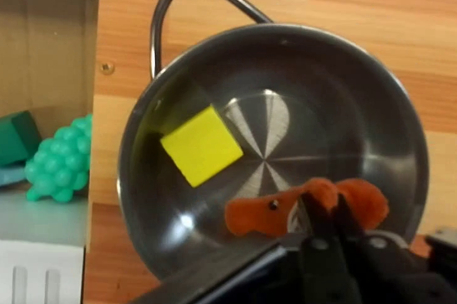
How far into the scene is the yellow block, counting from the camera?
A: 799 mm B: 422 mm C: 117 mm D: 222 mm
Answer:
D
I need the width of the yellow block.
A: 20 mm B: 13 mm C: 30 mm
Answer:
C
